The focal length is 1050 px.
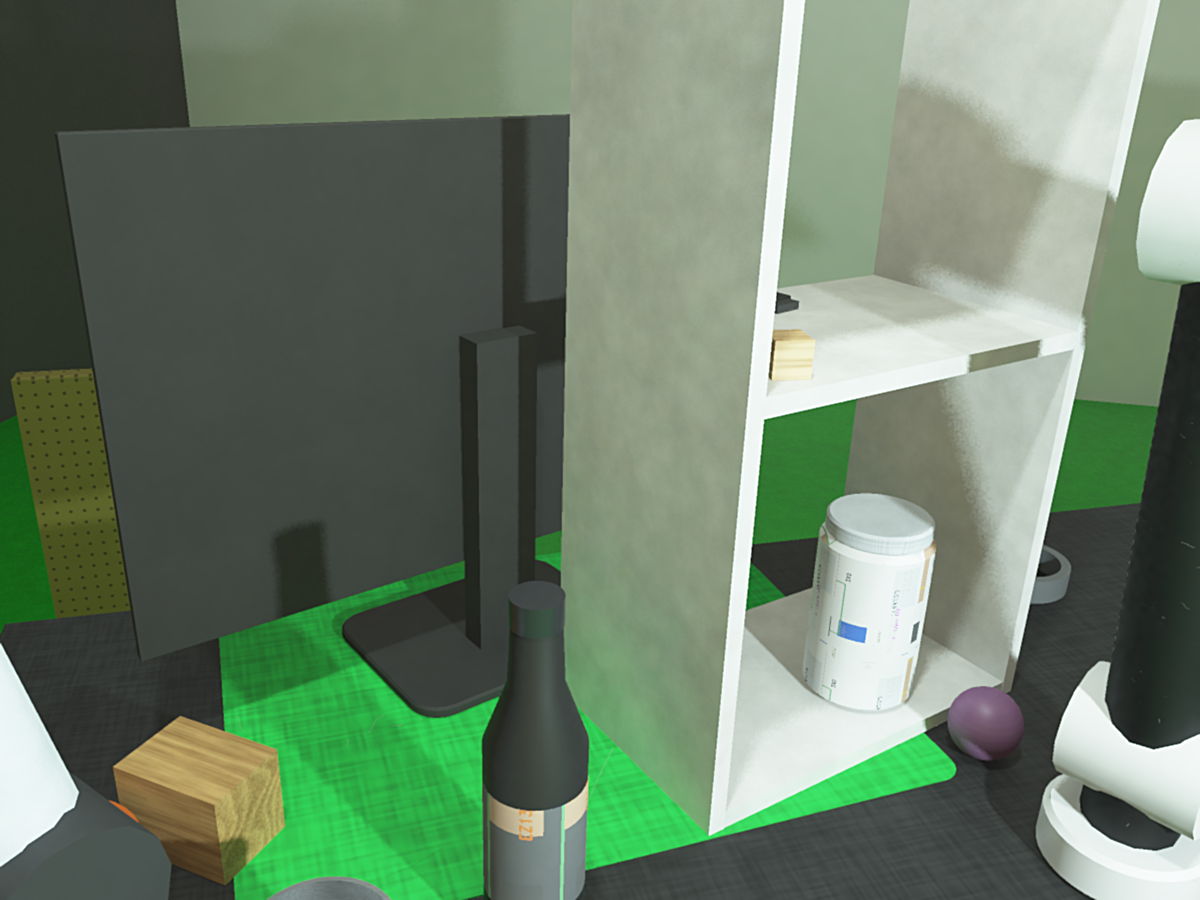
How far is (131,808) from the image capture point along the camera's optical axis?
2.204 feet

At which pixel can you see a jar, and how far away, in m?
(868, 601), 0.784 m

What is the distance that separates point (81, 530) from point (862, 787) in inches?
66.85

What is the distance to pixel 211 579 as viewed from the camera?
2.455 feet

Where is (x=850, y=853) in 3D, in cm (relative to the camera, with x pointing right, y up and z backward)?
(16.7, -27.0, -70.4)

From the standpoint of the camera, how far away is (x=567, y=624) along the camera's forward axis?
2.721 feet

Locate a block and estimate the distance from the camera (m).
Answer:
[791, 355], 0.625 m

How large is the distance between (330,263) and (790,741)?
1.580 ft

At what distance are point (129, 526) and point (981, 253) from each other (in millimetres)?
648

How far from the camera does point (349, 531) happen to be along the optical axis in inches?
31.75

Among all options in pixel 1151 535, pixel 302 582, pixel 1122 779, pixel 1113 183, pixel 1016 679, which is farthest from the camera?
pixel 1016 679

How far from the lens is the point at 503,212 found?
2.623 feet

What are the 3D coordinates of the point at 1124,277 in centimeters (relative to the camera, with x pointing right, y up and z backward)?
(184.6, 60.7, -371.0)

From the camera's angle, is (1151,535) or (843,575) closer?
(1151,535)

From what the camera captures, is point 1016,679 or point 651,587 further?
point 1016,679

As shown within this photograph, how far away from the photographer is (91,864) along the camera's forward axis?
44.4 centimetres

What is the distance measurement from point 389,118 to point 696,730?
3.72 metres

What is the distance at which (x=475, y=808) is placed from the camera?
2.398 ft

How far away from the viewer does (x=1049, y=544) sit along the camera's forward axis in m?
1.14
